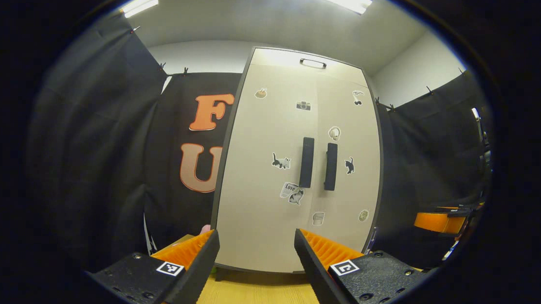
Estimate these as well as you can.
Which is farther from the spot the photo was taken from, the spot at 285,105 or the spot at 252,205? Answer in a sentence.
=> Of the two, the spot at 285,105 and the spot at 252,205, the farther is the spot at 285,105.
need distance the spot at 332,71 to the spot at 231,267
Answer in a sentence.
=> The straight-line distance between the spot at 332,71 and the spot at 231,267 is 936 mm.
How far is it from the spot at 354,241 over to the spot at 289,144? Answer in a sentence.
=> The spot at 354,241 and the spot at 289,144 sit about 442 mm from each other.
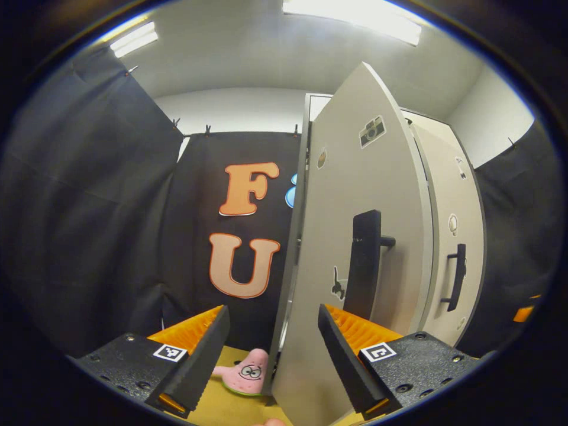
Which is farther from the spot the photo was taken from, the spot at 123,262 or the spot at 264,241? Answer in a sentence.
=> Of the two, the spot at 123,262 and the spot at 264,241, the farther is the spot at 264,241.
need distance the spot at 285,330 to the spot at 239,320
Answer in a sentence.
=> The straight-line distance between the spot at 285,330 and the spot at 239,320 is 590 mm.
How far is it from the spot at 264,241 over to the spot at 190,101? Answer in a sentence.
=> The spot at 264,241 and the spot at 190,101 sit about 1660 mm from each other.
